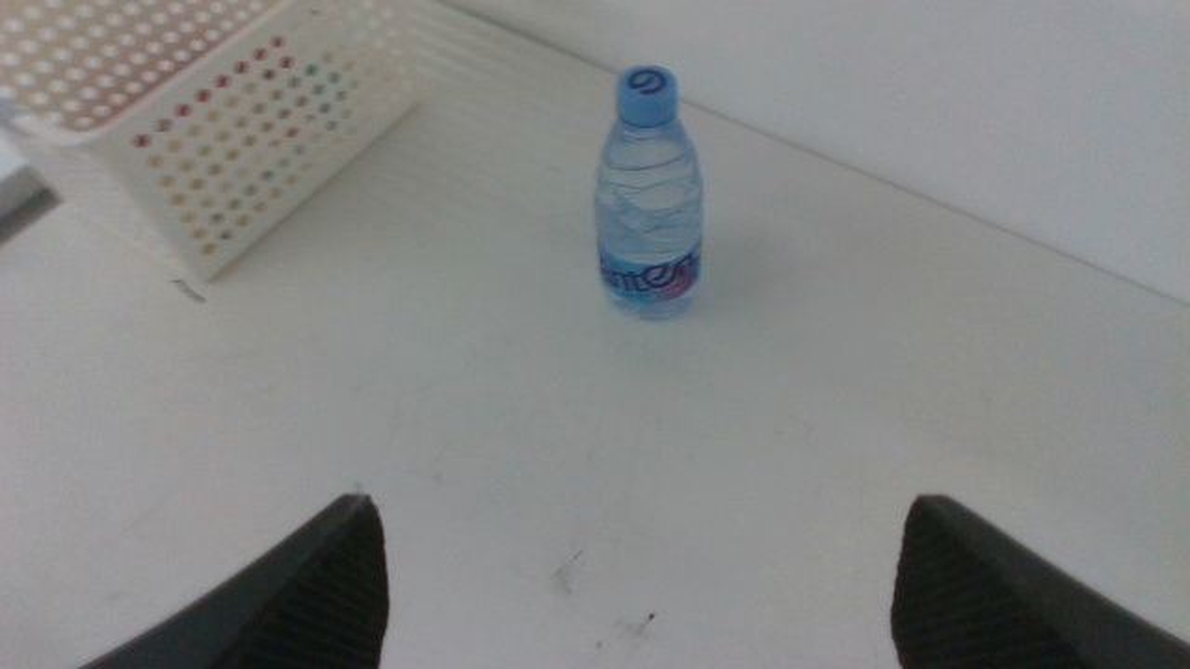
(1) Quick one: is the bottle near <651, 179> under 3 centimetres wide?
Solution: nope
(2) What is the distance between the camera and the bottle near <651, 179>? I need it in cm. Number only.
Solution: 45.2
